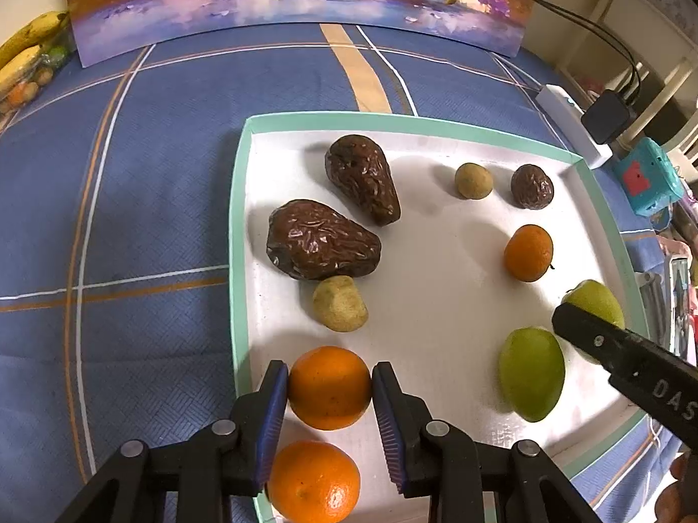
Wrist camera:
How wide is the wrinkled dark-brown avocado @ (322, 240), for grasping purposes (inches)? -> around 1.3 in
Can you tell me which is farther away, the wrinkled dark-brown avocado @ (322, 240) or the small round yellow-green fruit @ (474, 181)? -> the small round yellow-green fruit
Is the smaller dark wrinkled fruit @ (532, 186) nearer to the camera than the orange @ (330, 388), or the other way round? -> the orange
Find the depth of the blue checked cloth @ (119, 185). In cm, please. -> around 16.1 cm
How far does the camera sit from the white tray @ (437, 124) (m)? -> around 0.172 m
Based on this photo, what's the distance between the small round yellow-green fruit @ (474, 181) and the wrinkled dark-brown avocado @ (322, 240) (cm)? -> around 10.9 cm
